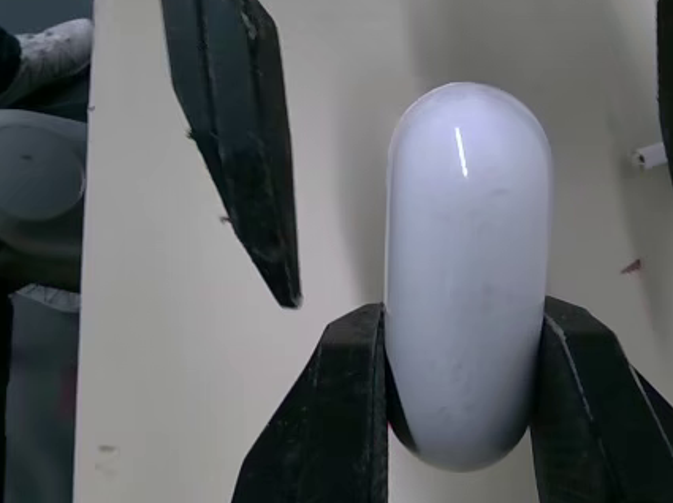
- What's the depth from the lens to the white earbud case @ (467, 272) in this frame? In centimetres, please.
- roughly 7.3 centimetres
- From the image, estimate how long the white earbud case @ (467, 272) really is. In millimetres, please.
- roughly 51 millimetres
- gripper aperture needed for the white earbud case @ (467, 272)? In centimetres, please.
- roughly 2.0 centimetres
